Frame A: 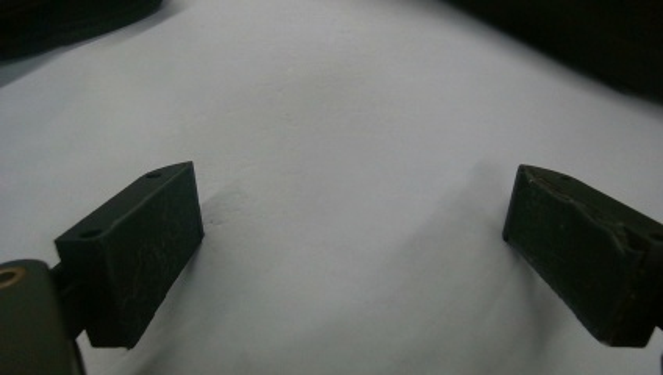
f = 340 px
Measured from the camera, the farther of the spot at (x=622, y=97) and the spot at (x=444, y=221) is the spot at (x=622, y=97).
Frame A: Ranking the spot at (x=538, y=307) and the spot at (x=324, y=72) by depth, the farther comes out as the spot at (x=324, y=72).
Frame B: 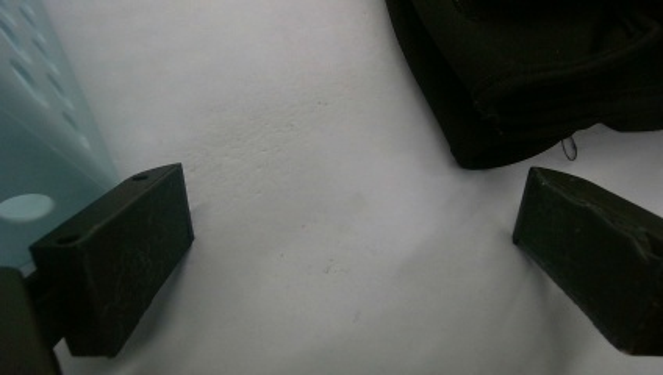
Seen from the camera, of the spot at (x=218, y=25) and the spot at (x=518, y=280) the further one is the spot at (x=218, y=25).
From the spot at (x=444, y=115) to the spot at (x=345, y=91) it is 3.6 centimetres.
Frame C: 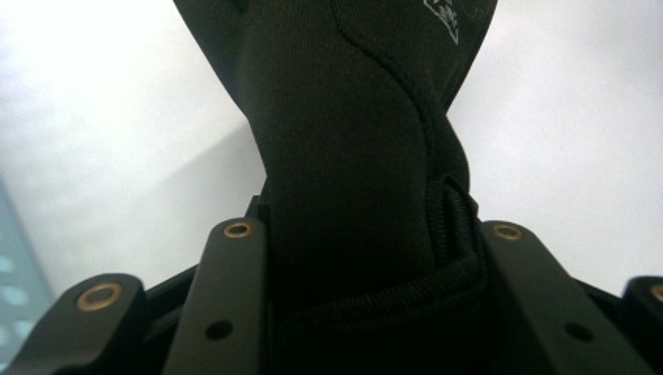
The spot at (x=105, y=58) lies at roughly 18.9 centimetres from the camera.
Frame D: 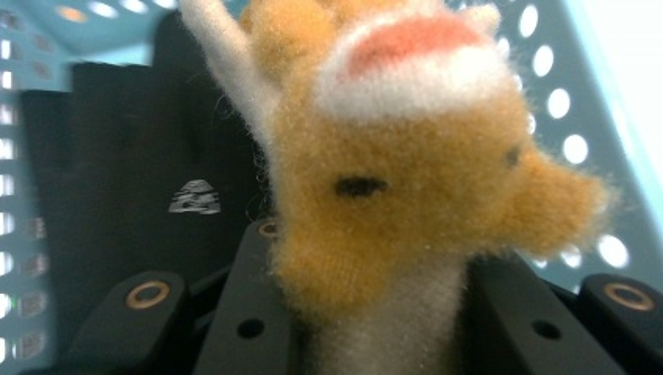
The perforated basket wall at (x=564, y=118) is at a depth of 10.5 centimetres.
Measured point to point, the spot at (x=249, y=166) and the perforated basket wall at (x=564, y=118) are 11.1 centimetres apart.
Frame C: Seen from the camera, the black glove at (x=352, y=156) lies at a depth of 7.3 centimetres.
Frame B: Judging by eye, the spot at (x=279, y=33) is 13.5 centimetres from the camera.
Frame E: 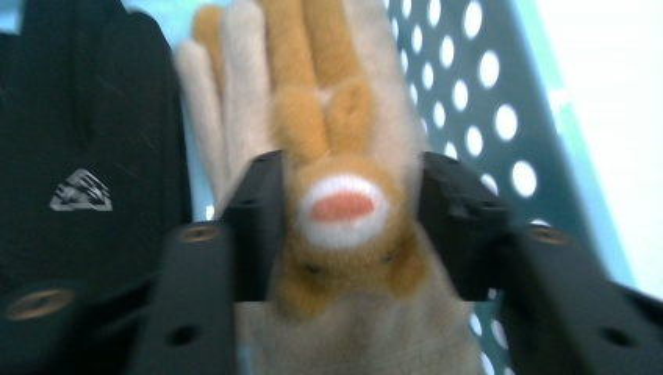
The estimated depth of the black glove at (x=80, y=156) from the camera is 11.2 centimetres.
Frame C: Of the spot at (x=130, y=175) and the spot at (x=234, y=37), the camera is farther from the spot at (x=130, y=175).
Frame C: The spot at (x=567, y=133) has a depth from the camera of 19.3 centimetres.
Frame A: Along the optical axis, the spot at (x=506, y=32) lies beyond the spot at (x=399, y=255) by 4.0 centimetres.
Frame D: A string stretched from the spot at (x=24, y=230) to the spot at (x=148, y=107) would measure 7.1 centimetres.
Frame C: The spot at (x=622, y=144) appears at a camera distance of 19.3 centimetres.
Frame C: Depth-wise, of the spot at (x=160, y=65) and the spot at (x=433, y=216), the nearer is the spot at (x=433, y=216).
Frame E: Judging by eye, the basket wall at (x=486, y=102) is 9.5 centimetres from the camera.
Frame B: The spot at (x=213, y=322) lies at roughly 8.6 centimetres from the camera.
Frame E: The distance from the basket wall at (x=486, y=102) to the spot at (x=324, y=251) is 6.1 centimetres.
